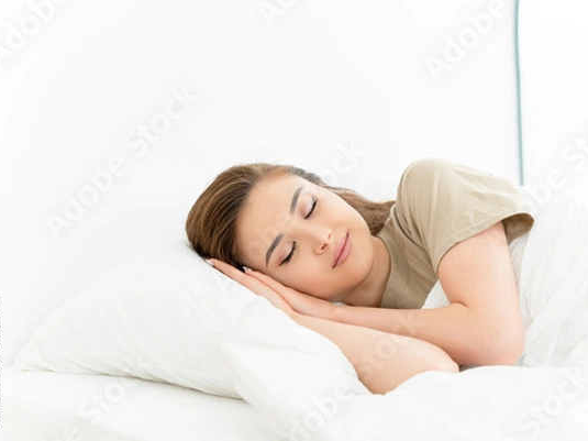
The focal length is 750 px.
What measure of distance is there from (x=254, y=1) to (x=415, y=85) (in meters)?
0.61

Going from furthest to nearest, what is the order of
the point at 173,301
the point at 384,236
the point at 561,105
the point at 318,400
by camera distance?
the point at 561,105 > the point at 384,236 > the point at 173,301 > the point at 318,400

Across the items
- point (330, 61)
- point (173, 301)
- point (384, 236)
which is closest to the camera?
point (173, 301)

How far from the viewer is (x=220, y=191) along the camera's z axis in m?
1.32

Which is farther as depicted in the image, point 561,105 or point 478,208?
point 561,105

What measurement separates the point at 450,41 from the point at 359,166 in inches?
20.7

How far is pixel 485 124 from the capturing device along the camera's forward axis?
2348mm

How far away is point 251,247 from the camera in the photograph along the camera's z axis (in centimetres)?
130

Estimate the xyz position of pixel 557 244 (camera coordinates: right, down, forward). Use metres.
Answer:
(0.41, 0.04, 1.18)

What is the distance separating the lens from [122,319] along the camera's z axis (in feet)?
3.82

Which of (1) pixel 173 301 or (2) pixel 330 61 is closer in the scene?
(1) pixel 173 301

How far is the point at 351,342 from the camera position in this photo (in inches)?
41.2

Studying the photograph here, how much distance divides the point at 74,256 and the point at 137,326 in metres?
0.29

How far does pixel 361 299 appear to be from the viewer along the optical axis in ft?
4.44

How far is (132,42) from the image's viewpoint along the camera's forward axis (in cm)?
146

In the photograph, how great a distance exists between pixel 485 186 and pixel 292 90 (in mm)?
695

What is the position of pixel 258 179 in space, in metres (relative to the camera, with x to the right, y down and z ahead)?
(-0.06, -0.07, 1.33)

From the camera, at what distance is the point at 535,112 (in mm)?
2475

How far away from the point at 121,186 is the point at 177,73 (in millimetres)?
273

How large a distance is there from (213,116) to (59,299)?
1.71 ft

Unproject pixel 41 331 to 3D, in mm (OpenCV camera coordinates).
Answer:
(-415, 182, 1244)

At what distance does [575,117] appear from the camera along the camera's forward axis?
244 cm
